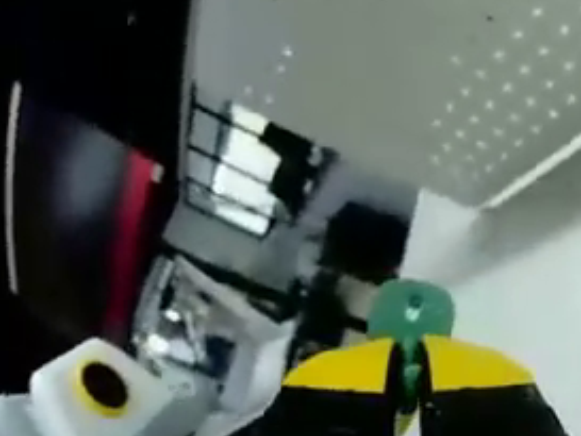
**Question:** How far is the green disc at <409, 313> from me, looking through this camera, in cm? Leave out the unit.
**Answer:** 12.6

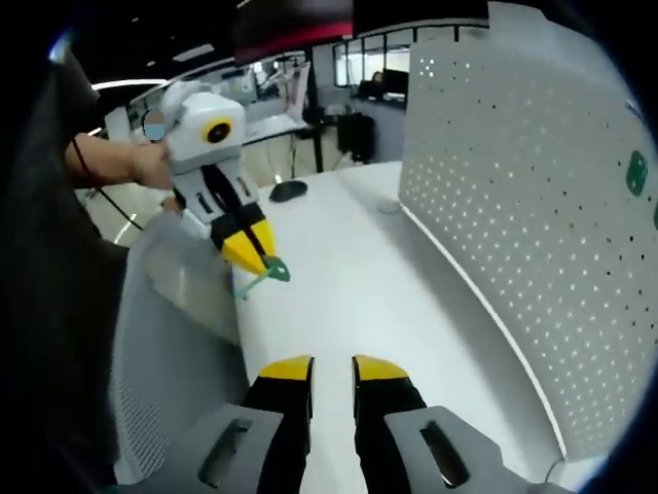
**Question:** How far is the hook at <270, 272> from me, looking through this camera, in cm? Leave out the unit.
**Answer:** 18.2

